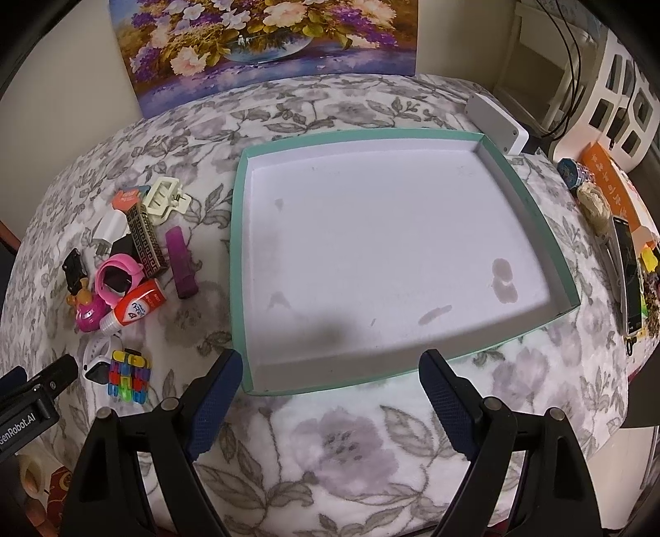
From the camera's viewpoint, the closer of the spot at (337,173) and the spot at (266,389) is the spot at (266,389).
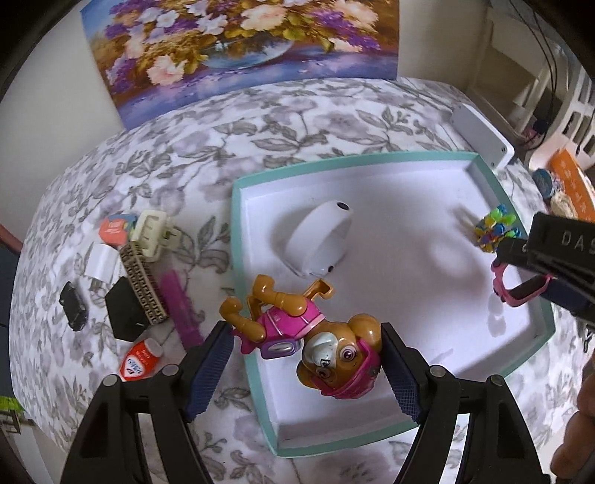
From the camera's viewpoint, the closer of the spot at (203,131) and the spot at (332,197) is the spot at (332,197).
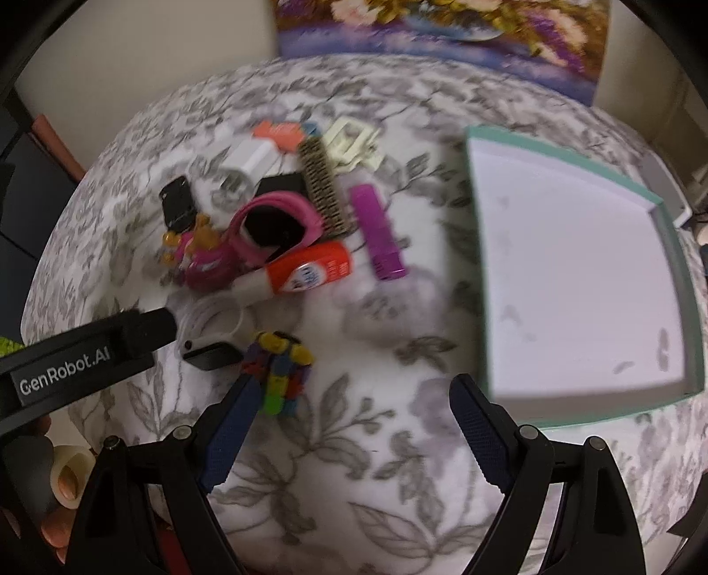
From the camera's viewpoint, the closer of the spot at (270,244) and the spot at (364,356) is the spot at (364,356).
